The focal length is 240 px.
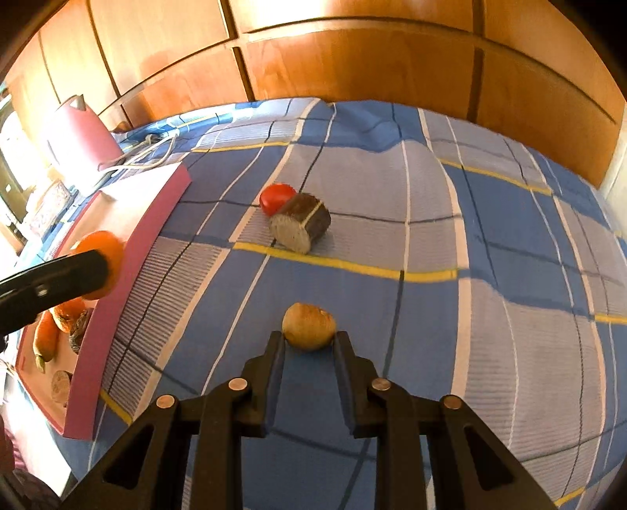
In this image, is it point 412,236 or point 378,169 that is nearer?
point 412,236

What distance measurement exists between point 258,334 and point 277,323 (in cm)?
1.3

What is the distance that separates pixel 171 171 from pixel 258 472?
0.976 feet

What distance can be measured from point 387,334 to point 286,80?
415mm

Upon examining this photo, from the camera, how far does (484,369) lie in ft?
0.311

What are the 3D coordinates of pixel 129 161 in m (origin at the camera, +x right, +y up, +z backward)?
(-0.378, 0.237, -0.364)

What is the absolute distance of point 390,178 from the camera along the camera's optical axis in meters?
0.199

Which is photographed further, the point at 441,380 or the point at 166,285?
the point at 166,285

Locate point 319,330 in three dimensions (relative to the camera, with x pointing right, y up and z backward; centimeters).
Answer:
(0.6, -2.7, -11.4)

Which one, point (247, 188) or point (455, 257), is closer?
point (455, 257)

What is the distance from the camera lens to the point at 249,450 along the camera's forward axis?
0.318ft

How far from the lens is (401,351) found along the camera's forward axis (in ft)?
0.389

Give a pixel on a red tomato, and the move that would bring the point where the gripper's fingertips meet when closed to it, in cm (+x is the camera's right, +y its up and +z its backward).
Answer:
[276, 197], offset (-2.5, 9.5, -5.0)

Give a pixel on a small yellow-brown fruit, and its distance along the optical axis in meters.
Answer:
(308,326), 0.113 meters

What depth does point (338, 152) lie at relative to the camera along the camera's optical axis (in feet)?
0.775

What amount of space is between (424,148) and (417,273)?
144 mm

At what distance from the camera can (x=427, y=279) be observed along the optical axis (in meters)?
0.139

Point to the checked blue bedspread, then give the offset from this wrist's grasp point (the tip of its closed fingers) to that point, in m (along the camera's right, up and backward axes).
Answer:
[490, 275], offset (0.122, 0.036, 0.001)

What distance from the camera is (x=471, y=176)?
0.194 m

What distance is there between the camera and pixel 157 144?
38.5 cm
